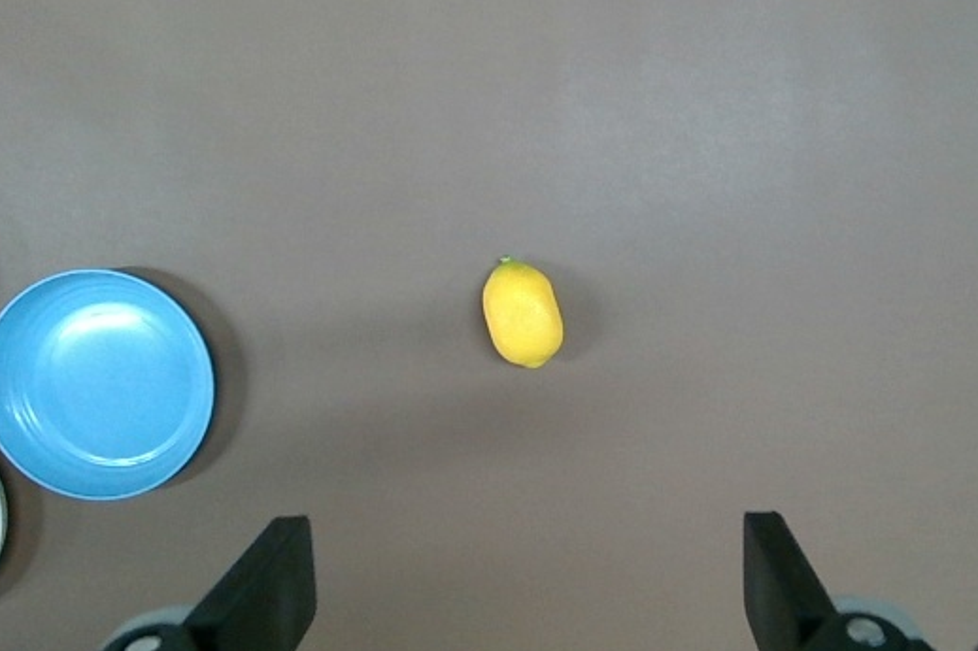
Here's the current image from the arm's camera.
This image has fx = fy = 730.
Query: How wide is the lemon where the fingers would close on it, in centimeters?
Result: 5.9 cm
Query: How far apart are the blue plate at column 97, row 383 and the lemon at column 522, row 314 in real space, point to point, in centimeters?
Result: 37.8 cm
Query: Could you estimate how far the blue plate is from the camera, in centimeters?
Result: 62.2 cm
